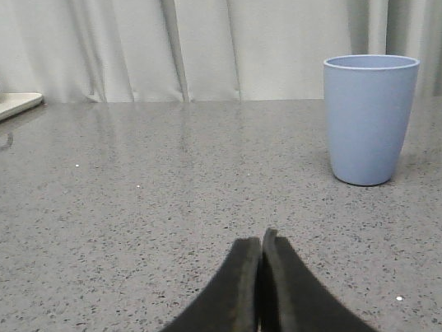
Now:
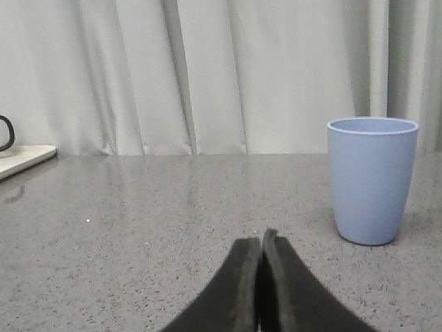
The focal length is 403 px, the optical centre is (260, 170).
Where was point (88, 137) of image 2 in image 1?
[75, 84]
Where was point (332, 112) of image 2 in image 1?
[329, 55]
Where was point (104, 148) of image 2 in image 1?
[91, 95]
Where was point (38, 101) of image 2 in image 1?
[20, 46]
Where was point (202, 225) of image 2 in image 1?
[195, 169]
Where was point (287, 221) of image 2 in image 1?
[281, 164]
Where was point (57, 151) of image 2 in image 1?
[43, 99]
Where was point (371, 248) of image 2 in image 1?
[366, 188]
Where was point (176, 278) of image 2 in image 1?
[169, 218]
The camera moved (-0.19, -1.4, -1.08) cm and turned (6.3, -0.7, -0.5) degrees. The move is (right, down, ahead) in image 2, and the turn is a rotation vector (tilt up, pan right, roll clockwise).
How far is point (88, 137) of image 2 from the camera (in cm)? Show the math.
In image 1: (75, 84)
Lens distortion: small
Corrected for the turn = (75, 84) rotated by (-6.3, 0.7, 0.5) degrees = (85, 128)
Shift in y = 128 - 137 = -9 px, too small to triangulate
Estimated depth ≈ 71.6 cm
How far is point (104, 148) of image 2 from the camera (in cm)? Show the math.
In image 1: (91, 95)
Lens distortion: small
Corrected for the turn = (91, 95) rotated by (-6.3, 0.7, 0.5) degrees = (100, 139)
Shift in y = 139 - 148 = -9 px, too small to triangulate
Estimated depth ≈ 72.6 cm
